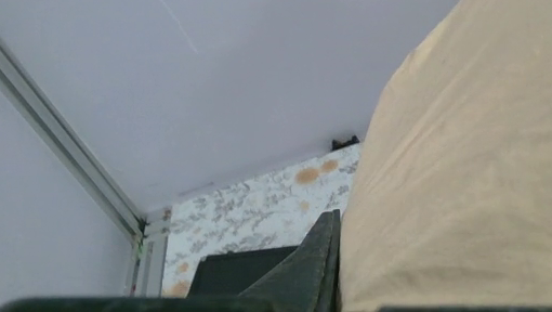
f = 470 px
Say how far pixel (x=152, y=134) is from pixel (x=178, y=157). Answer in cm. Estimated: 5.8 cm.
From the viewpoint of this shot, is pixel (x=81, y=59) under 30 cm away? No
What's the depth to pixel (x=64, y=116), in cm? Somewhere near 72.7 cm.
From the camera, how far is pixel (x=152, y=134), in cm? 75.8 cm.
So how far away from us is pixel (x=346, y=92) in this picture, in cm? About 74.2 cm from the camera.
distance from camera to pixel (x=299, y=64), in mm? Maybe 705 mm.
